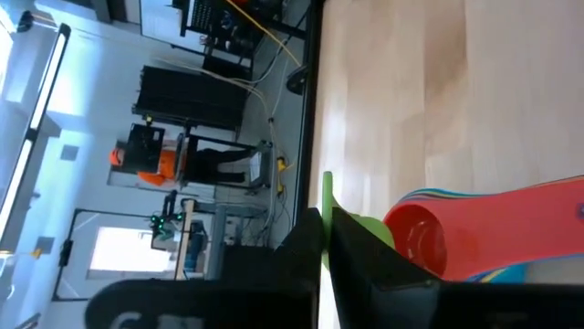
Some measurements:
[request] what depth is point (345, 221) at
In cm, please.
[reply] 9.1 cm
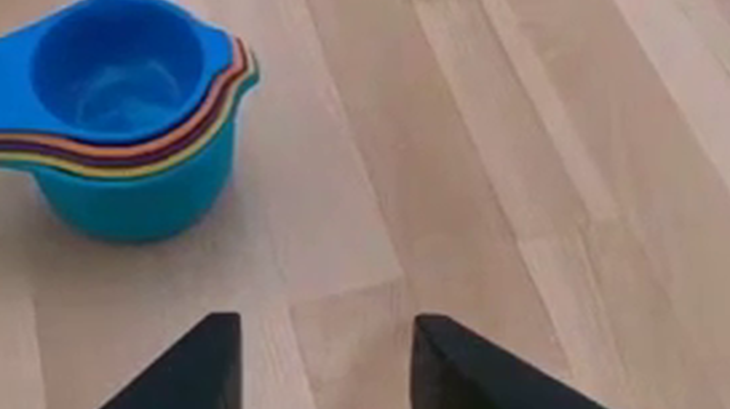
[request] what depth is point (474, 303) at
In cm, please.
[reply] 33.3 cm
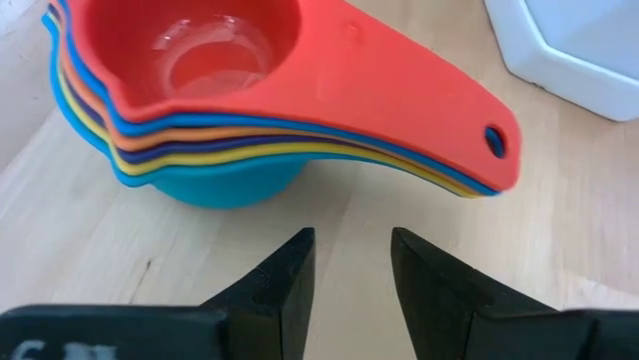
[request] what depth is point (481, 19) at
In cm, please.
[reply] 20.5 cm
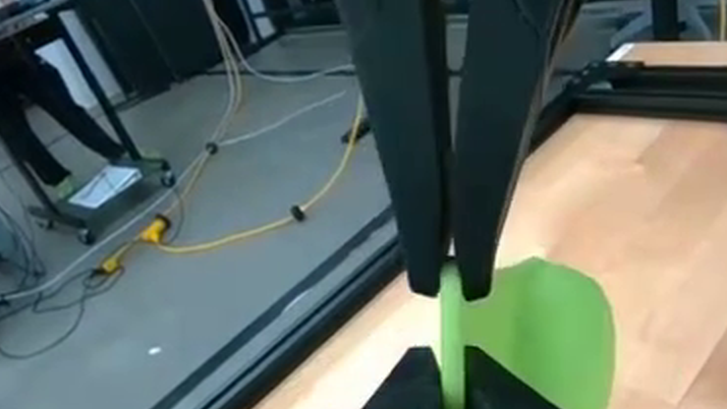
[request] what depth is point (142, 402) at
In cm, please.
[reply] 192.5 cm
